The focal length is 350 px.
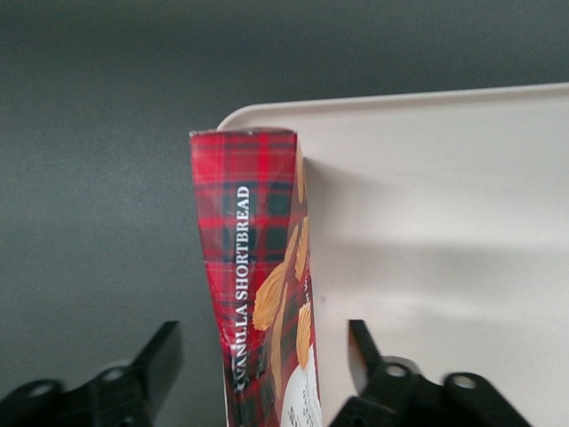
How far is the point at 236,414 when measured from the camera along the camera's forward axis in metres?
0.128

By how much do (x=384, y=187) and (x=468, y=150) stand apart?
0.198ft

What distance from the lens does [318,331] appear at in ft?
0.769

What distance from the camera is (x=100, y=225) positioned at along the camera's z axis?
238mm

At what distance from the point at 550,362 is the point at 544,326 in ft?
0.081

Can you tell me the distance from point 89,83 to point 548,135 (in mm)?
311

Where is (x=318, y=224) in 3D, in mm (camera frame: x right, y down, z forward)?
(21, 4, 232)

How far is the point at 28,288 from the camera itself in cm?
24.1

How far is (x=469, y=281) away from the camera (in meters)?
0.230

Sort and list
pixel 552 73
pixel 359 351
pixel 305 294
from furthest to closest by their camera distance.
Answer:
1. pixel 552 73
2. pixel 305 294
3. pixel 359 351

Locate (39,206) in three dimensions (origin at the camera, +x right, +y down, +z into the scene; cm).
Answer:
(-17.3, -0.8, 23.9)

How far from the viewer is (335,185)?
0.231 m

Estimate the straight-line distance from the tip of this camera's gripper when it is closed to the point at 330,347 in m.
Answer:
0.089

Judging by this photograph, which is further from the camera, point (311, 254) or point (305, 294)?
point (311, 254)

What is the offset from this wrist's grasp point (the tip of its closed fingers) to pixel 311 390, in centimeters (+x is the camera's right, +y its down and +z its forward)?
(2.6, 4.2, 2.6)

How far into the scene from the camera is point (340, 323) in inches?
9.19

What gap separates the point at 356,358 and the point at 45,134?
9.74 inches

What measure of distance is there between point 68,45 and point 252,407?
0.258 m

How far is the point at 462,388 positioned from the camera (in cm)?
9.8

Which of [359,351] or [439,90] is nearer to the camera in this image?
[359,351]

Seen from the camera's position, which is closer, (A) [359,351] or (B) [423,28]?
(A) [359,351]

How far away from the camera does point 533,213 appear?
0.746 feet

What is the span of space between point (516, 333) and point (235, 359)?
0.668 ft

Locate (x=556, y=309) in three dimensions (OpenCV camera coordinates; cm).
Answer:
(17.9, 6.1, 22.8)

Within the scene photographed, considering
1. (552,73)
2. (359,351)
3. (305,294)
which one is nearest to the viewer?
(359,351)

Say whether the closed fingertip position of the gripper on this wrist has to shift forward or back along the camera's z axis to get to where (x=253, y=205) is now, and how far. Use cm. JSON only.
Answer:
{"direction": "back", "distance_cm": 3.8}

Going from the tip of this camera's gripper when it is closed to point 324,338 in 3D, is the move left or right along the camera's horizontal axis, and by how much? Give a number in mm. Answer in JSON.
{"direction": "right", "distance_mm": 38}
